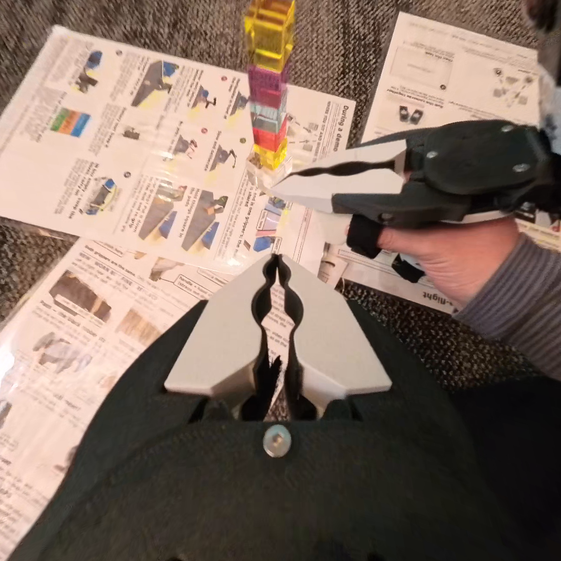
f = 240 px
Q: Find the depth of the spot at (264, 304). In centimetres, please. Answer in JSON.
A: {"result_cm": 10.3}
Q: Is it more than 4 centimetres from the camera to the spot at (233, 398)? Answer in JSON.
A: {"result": true}
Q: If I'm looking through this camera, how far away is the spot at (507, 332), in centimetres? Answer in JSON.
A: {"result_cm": 16.5}
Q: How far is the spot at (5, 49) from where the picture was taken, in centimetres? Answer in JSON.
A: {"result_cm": 32.1}
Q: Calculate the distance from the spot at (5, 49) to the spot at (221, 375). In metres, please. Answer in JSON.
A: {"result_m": 0.556}
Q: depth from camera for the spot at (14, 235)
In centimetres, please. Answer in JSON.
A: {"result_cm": 26.8}
